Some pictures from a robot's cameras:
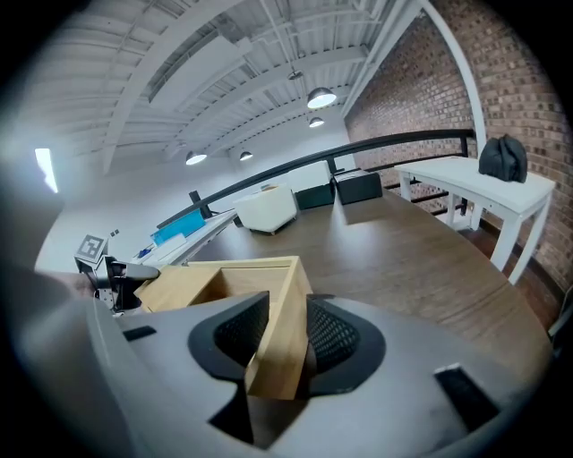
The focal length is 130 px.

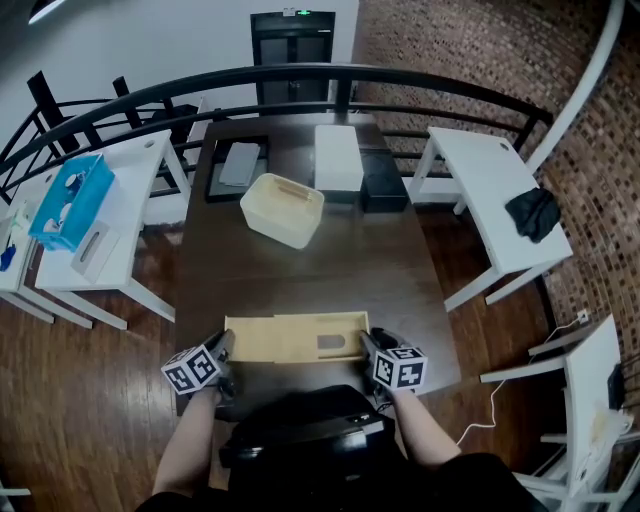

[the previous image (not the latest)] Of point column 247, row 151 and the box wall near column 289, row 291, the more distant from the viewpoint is point column 247, row 151.
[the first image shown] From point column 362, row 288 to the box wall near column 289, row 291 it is 12.1 centimetres.
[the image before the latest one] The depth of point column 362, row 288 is 16.6 centimetres.
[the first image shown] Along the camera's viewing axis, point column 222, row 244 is 51.4 centimetres out.
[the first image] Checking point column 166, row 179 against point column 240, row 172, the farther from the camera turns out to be point column 240, row 172.
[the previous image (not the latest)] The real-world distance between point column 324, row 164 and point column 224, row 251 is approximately 51.6 centimetres.
